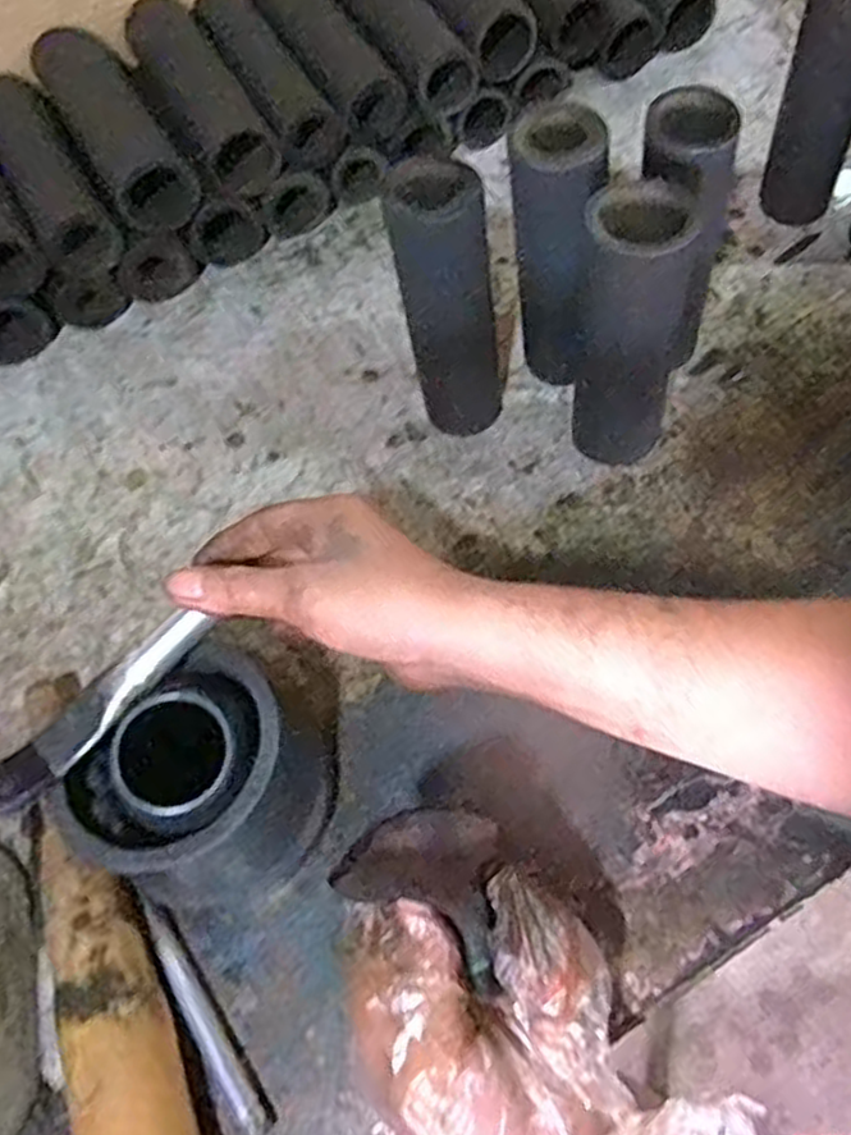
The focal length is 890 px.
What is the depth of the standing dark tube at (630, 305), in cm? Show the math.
Edges: (648, 180), (626, 466)
True size ≈ 16.5 cm
Apparent size = √((648 − 626)² + (466 − 180)²) = 287 px
Depth = focal length × true size ÷ apparent size = 890 × 16.5 ÷ 287 = 51.2 cm
